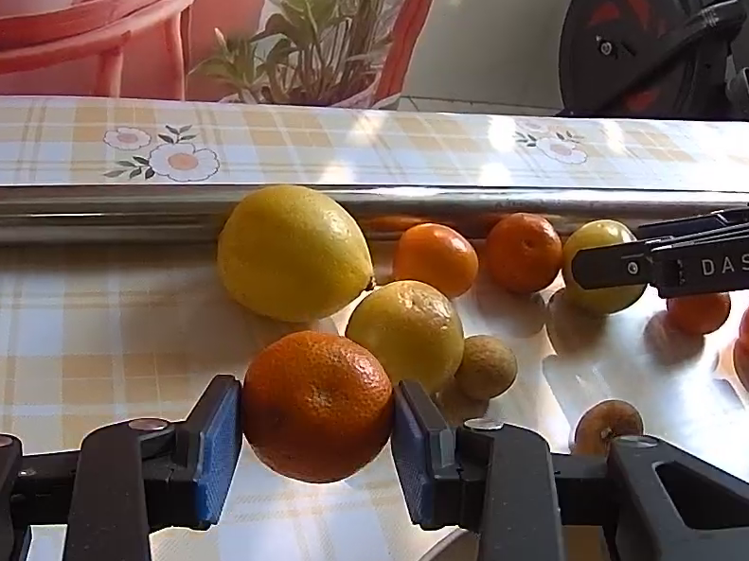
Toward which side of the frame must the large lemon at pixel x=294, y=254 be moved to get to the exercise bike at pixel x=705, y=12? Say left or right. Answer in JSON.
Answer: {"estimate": "right"}
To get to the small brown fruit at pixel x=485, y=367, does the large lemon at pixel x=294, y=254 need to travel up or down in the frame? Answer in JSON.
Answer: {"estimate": "down"}
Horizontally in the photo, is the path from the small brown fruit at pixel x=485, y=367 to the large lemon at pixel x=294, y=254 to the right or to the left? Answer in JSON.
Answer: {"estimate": "left"}
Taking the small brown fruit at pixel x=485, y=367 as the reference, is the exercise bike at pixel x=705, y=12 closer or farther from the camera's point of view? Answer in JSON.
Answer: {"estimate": "farther"}
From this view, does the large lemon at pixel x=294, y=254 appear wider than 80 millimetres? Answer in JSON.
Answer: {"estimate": false}
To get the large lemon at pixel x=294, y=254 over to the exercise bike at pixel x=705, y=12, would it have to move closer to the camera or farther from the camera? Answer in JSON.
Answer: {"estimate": "farther"}
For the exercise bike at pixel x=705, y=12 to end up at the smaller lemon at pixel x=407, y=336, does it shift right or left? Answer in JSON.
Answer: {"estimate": "left"}
